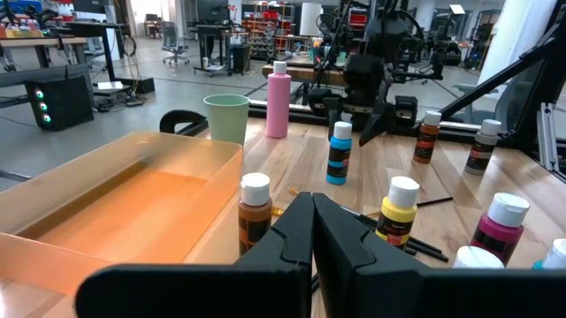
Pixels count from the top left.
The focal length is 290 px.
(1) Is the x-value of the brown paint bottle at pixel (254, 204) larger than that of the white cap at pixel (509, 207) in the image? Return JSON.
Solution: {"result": "no"}
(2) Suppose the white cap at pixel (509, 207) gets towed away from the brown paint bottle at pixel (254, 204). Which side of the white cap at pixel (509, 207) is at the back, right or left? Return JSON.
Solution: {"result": "left"}
